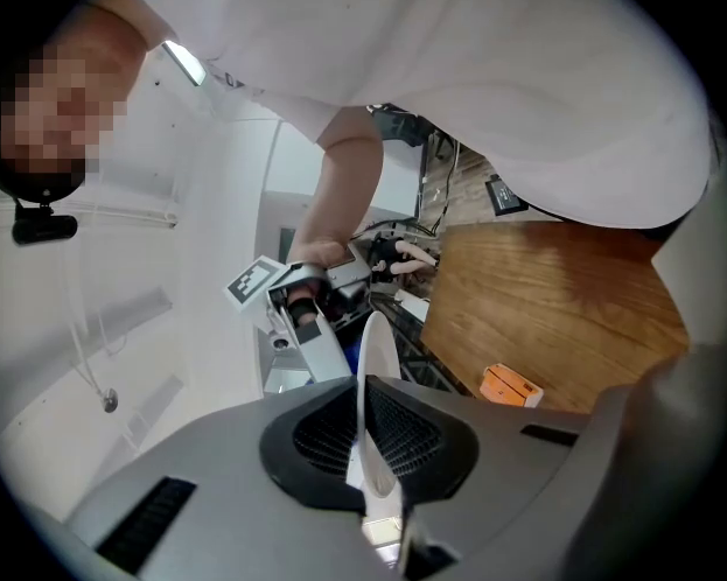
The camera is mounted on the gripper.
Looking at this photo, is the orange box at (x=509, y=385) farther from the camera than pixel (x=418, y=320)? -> no
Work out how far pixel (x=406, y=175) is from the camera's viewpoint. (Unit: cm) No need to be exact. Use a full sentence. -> Pixel (x=406, y=175) is at a depth of 232 cm.
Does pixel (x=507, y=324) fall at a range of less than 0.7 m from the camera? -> yes
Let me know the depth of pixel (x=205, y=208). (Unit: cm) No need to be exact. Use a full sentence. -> Measured from the camera, pixel (x=205, y=208) is 173 cm away.
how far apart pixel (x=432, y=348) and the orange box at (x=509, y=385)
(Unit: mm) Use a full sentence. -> In the real scene, pixel (x=432, y=348) and the orange box at (x=509, y=385) are separated by 444 mm, point to point.
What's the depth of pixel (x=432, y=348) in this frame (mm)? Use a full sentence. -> Relative to the camera, pixel (x=432, y=348) sits at a depth of 797 mm.
